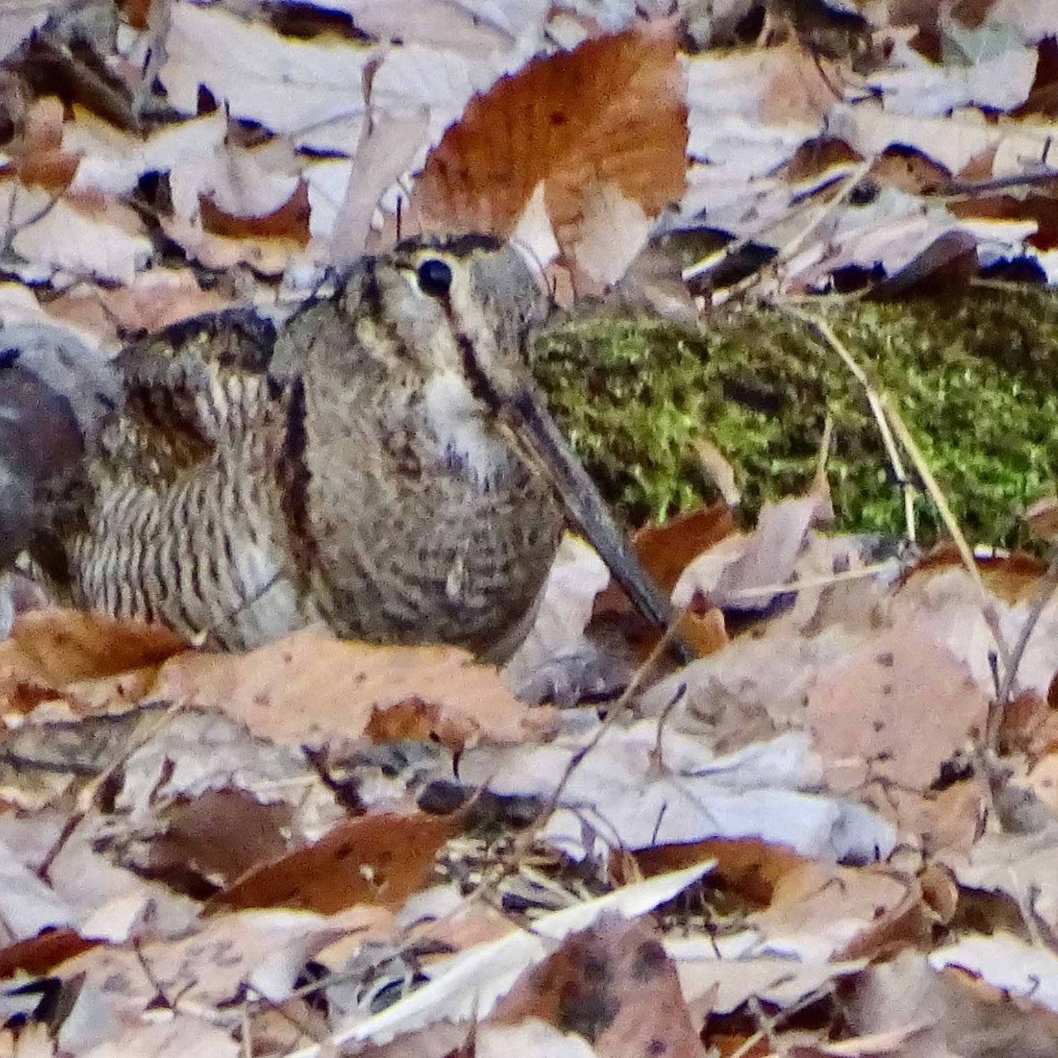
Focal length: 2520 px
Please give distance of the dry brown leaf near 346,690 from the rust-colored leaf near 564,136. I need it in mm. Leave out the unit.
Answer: 195
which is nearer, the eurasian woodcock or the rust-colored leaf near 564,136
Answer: eurasian woodcock
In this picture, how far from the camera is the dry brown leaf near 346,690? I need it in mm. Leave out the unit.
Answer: 507
